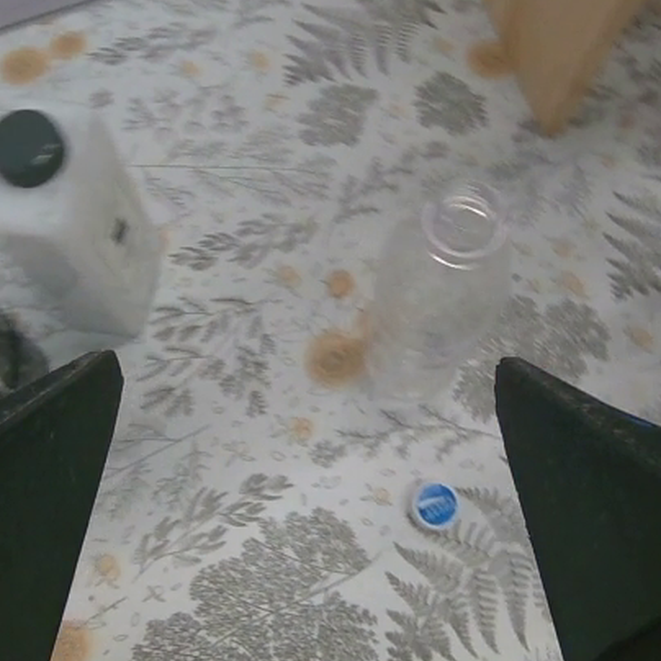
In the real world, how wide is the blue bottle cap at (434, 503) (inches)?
1.1in
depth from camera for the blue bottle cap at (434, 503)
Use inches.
15.3in
